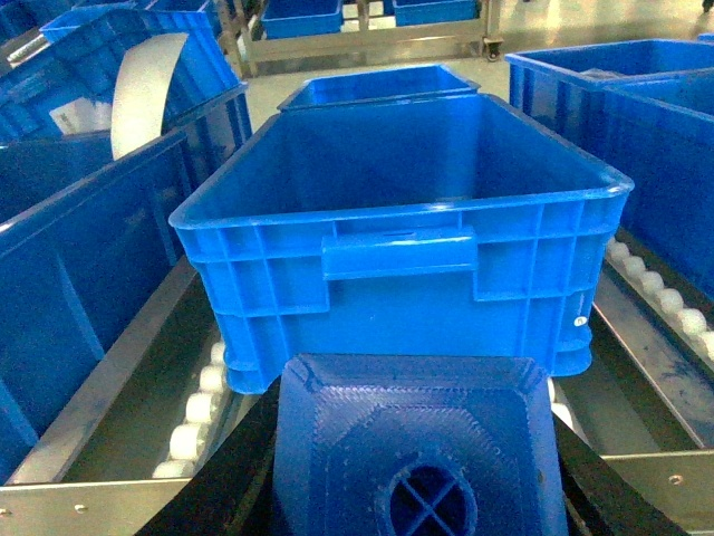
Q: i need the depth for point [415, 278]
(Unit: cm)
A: 32 centimetres
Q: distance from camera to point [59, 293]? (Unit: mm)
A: 393 millimetres
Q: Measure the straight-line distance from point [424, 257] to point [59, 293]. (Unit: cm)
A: 32 centimetres
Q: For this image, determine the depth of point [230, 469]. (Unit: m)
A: 0.07 metres
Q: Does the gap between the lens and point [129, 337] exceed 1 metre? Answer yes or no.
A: no
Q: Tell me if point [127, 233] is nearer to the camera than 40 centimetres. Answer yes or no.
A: no
